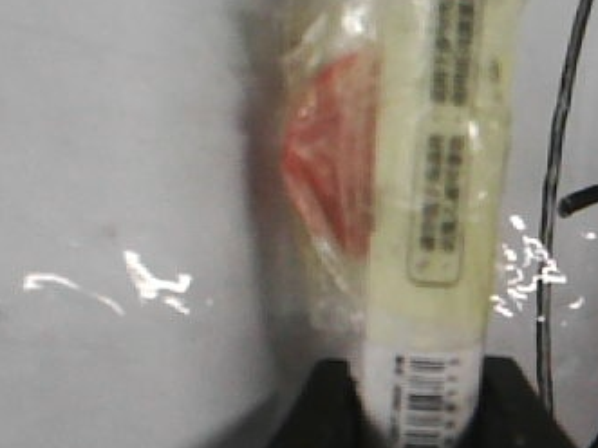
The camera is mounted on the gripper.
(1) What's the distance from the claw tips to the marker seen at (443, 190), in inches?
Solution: Approx. 1.4 in
